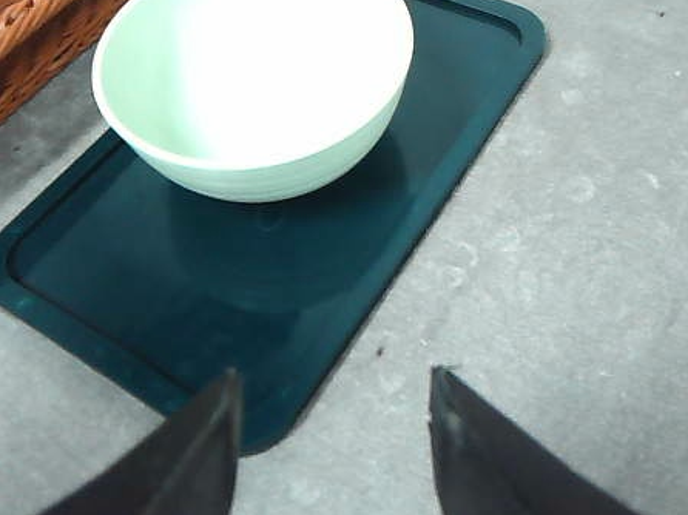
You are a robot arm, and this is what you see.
Question: The spot at pixel (77, 267) is how far from the camera?
Answer: 12.1 in

Question: Taking depth into account, what's the distance between the spot at pixel (270, 136) and the spot at pixel (10, 278)?
Answer: 5.2 in

Question: So how far is the spot at pixel (48, 25) from the spot at pixel (517, 414)?
Answer: 11.2 in

Question: checking depth order, the spot at pixel (364, 451) or the spot at pixel (48, 25) nearer the camera?
Answer: the spot at pixel (364, 451)

